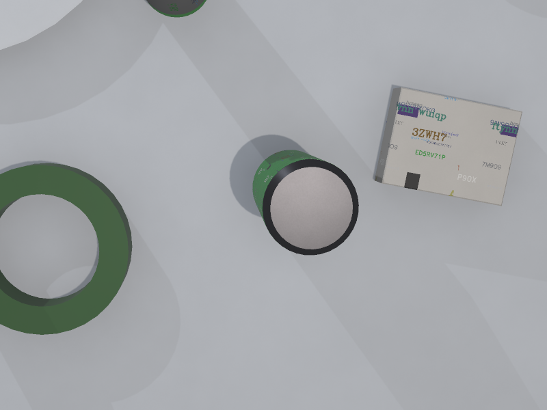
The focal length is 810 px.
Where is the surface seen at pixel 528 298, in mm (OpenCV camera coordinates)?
(186, 69, 594)

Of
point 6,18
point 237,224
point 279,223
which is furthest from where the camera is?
point 237,224

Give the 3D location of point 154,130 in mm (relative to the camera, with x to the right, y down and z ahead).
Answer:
(-82, -52, 562)

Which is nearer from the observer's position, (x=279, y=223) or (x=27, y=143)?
(x=279, y=223)

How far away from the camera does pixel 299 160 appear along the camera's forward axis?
0.440m

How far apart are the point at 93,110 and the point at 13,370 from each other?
7.56 inches

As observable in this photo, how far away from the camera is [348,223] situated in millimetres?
442

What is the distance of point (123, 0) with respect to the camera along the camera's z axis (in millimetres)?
551

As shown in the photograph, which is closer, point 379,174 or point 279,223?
point 279,223

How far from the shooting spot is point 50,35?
1.805ft

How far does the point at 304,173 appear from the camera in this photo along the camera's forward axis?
1.435 ft

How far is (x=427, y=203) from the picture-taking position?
58.1cm

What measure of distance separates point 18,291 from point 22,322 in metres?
0.027

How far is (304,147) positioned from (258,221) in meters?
0.062

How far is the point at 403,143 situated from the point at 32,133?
9.98 inches

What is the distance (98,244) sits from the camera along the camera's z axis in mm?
568

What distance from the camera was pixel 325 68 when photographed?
565 millimetres
